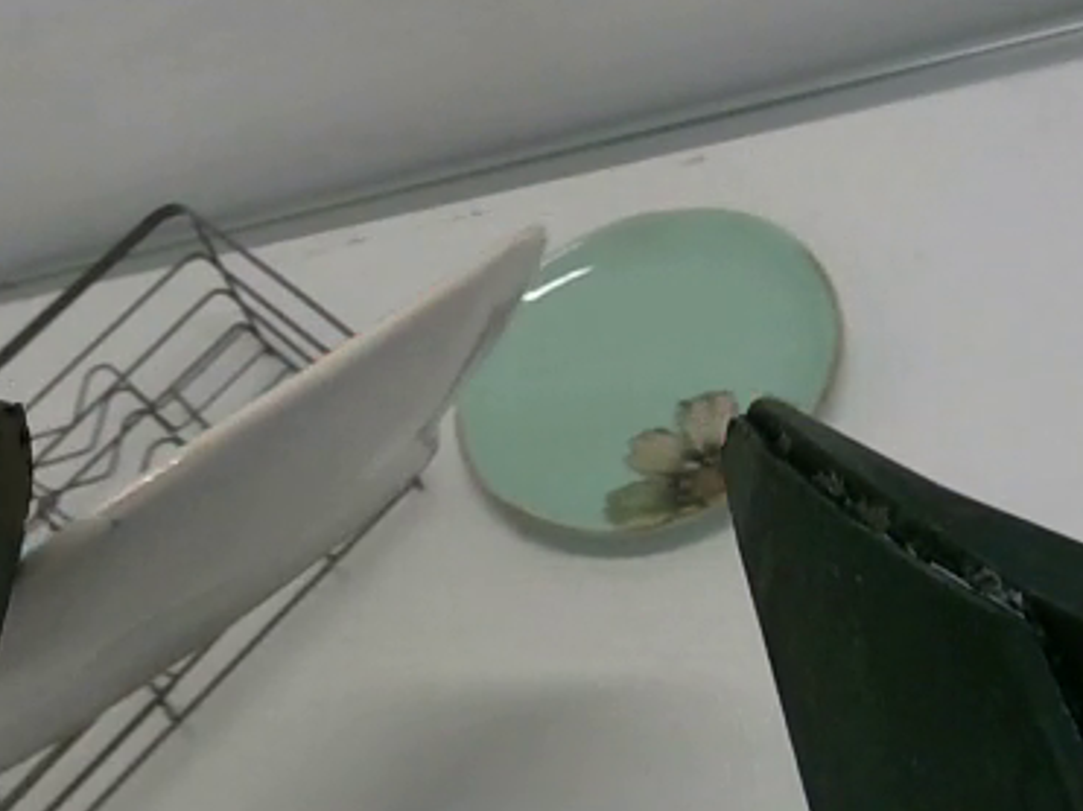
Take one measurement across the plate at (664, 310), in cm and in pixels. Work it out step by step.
Actual size: about 19.4 cm
Edge pixels: (511, 505), (785, 231)
Size in pixels = sqrt((785 - 511)^2 + (505 - 231)^2) = 387 px
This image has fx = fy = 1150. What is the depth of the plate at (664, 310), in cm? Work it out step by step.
Distance from the camera = focal length * actual size / size in pixels = 1150 * 19.4 / 387 = 57.6 cm
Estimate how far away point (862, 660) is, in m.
0.107
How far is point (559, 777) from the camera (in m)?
0.463
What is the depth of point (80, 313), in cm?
88.3
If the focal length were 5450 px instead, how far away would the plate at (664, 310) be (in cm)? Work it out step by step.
Distance from the camera = focal length * actual size / size in pixels = 5450 * 19.4 / 387 = 273.2 cm
